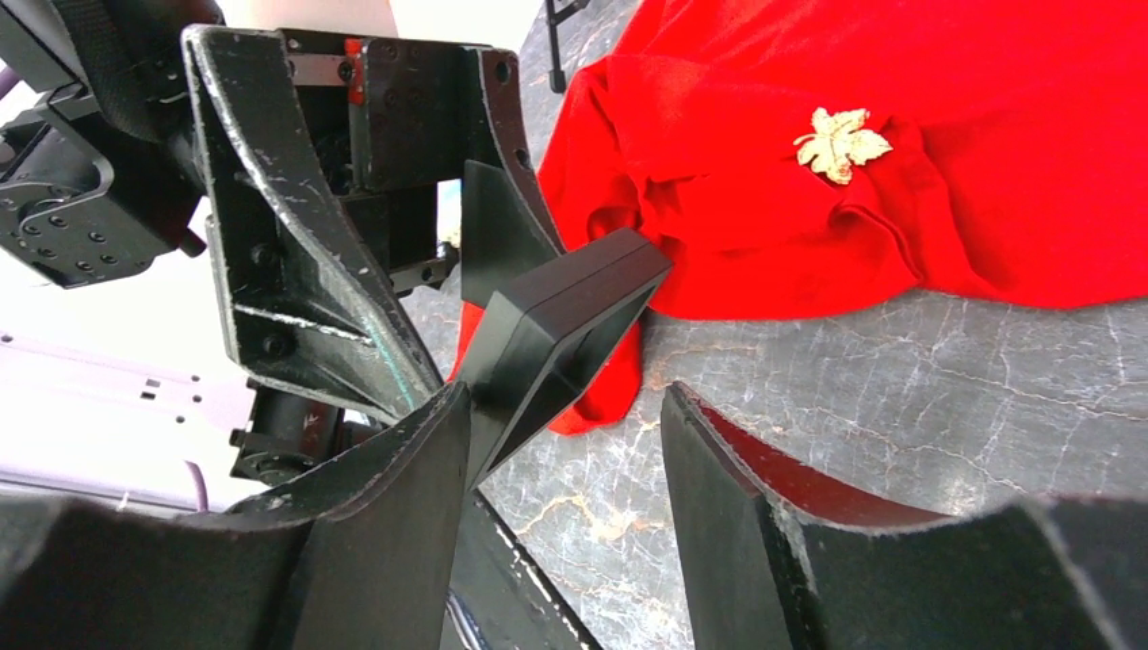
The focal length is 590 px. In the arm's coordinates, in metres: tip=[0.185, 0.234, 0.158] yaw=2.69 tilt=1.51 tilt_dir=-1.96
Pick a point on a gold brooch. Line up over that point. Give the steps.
Gold brooch: pixel (842, 145)
Spot straight below the gripper: (564, 392)
Gap right in the picture ≈ 0.051 m
Gap up in the picture ≈ 0.156 m
Picture right, in the arm's axes = (cos(yaw), sin(yaw)) = (cos(2.69), sin(2.69)) = (-0.900, 0.436)
Picture up, in the arm's axes = (-sin(yaw), cos(yaw)) = (-0.436, -0.900)
Move = gap right × picture right + gap up × picture up = 0.051 × (-0.900, 0.436) + 0.156 × (-0.436, -0.900) = (-0.114, -0.118) m
New position = tip + move = (0.185, 0.234) + (-0.114, -0.118) = (0.071, 0.116) m
Distance to move = √((-0.114)² + (-0.118)²) = 0.164 m
Lined up to begin with (within 0.02 m)? 0.164 ≥ 0.02, so no
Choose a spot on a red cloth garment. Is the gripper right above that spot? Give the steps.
Red cloth garment: pixel (994, 210)
Spot straight below the gripper: (564, 392)
Gap right in the picture ≈ 0.088 m
Gap up in the picture ≈ 0.093 m
Picture right, in the arm's axes = (cos(yaw), sin(yaw)) = (cos(2.69), sin(2.69)) = (-0.900, 0.436)
Picture up, in the arm's axes = (-sin(yaw), cos(yaw)) = (-0.436, -0.900)
Move = gap right × picture right + gap up × picture up = 0.088 × (-0.900, 0.436) + 0.093 × (-0.436, -0.900) = (-0.120, -0.045) m
New position = tip + move = (0.185, 0.234) + (-0.120, -0.045) = (0.065, 0.189) m
Distance to move = √((-0.120)² + (-0.045)²) = 0.128 m
Lined up (within 0.02 m)? 0.128 ≥ 0.02, so no
